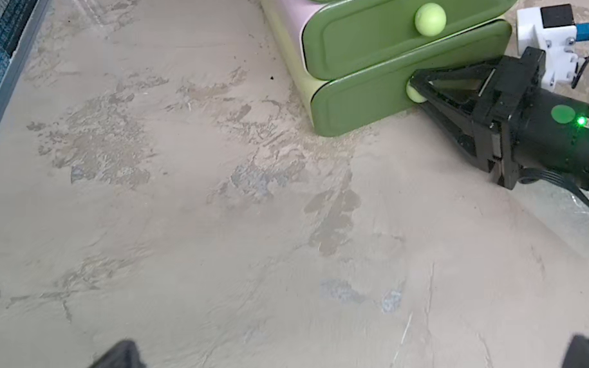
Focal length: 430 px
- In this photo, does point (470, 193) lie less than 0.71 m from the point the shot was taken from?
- yes
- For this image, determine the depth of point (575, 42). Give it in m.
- 0.315 m
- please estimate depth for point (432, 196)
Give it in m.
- 0.365 m
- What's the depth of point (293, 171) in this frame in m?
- 0.398 m
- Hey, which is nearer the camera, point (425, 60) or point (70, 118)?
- point (425, 60)
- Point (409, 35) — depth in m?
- 0.315 m
